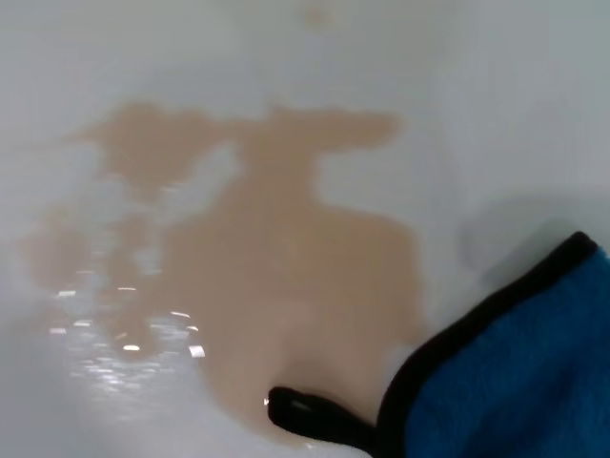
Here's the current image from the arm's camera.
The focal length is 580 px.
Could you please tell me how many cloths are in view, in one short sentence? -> There is one cloth in view.
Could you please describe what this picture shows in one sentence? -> A light brown liquid is spilled across a shiny white surface, with a blue cloth with black edging at the lower right.
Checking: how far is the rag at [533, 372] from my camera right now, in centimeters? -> Close to 20.0 cm.
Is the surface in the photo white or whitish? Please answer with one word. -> Yes
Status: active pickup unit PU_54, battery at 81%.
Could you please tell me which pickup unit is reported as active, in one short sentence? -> The active pickup unit is PU_54.
